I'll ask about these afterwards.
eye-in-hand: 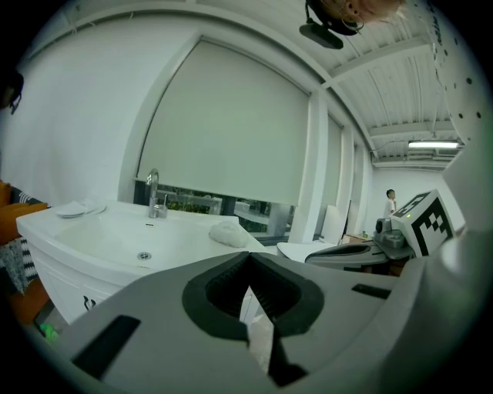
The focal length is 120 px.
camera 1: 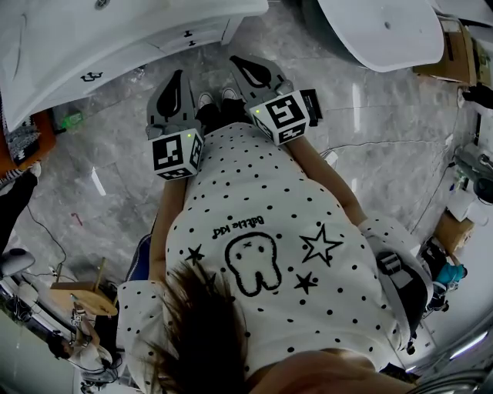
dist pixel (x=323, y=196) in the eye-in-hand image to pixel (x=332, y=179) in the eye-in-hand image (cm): 40.1
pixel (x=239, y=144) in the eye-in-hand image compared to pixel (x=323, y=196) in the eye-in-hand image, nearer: pixel (x=239, y=144) in the eye-in-hand image
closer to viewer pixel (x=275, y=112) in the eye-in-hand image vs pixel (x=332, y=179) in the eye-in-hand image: pixel (x=275, y=112) in the eye-in-hand image
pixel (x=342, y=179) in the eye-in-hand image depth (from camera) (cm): 178.9
